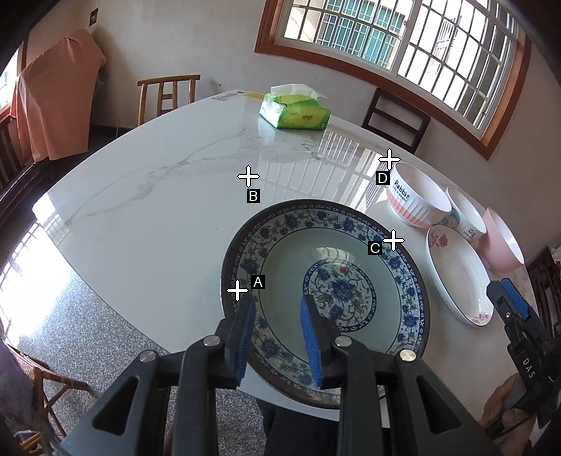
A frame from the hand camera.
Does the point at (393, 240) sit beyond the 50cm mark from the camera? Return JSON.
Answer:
{"value": false}
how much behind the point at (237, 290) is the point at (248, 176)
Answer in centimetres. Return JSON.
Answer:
{"value_cm": 12.6}
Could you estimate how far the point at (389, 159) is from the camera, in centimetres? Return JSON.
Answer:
{"value_cm": 45.0}
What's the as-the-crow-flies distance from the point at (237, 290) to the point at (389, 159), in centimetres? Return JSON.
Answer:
{"value_cm": 49.1}
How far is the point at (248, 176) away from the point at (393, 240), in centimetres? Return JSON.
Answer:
{"value_cm": 19.7}
